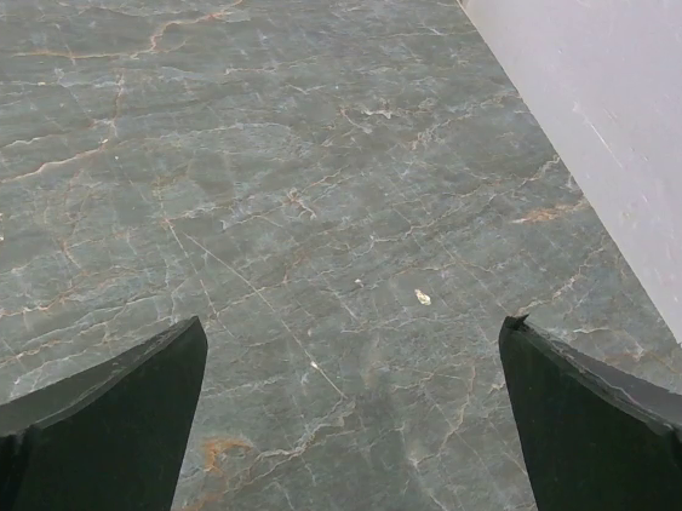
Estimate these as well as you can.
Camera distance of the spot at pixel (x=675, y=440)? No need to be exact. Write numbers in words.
Seven centimetres

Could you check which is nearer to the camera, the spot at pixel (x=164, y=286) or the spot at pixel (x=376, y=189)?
The spot at pixel (x=164, y=286)

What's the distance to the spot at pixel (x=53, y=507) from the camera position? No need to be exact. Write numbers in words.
Eight centimetres

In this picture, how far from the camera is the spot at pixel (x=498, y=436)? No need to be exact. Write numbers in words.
Twenty-three centimetres

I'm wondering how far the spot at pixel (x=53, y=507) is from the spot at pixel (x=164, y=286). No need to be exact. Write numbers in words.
Seventeen centimetres

